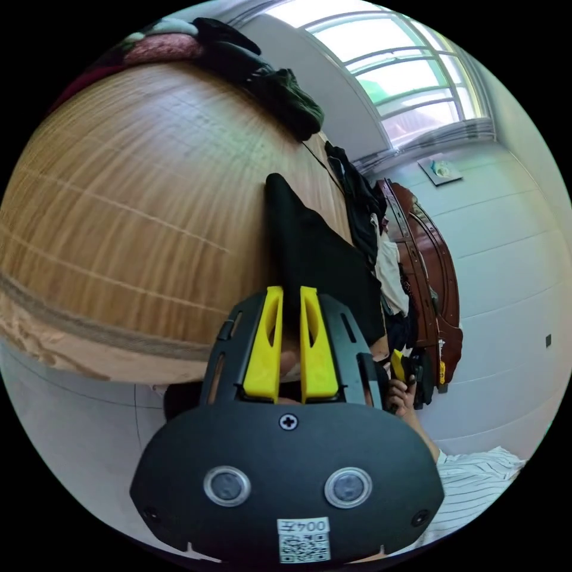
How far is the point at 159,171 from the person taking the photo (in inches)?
5.10

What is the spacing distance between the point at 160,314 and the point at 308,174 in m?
0.558

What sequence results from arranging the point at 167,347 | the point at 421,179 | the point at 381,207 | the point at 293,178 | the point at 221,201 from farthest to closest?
1. the point at 421,179
2. the point at 381,207
3. the point at 293,178
4. the point at 221,201
5. the point at 167,347

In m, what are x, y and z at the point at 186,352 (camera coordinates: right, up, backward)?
(-0.092, -0.055, -0.131)

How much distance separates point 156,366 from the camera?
11.4 cm

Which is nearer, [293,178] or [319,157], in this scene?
[293,178]

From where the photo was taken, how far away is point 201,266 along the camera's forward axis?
0.520 feet

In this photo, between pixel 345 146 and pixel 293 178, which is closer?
pixel 293 178

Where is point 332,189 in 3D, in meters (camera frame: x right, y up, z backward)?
(0.196, 0.451, -0.644)

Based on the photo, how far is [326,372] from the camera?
2.69 inches

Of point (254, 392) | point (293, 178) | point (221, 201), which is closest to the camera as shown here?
point (254, 392)

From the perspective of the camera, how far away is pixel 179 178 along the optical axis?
0.150m

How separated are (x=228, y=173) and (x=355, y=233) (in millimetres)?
609

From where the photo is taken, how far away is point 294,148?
1.480 feet

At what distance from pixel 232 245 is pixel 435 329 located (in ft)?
5.343

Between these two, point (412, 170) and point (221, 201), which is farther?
point (412, 170)

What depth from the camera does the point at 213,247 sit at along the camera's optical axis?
17.4 cm

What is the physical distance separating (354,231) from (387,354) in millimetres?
624

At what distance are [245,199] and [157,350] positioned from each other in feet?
0.745

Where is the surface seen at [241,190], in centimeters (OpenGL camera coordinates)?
(-7.3, 15.5, -22.5)

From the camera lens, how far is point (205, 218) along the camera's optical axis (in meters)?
0.172

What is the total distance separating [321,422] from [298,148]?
715mm

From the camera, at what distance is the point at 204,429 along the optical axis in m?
0.041
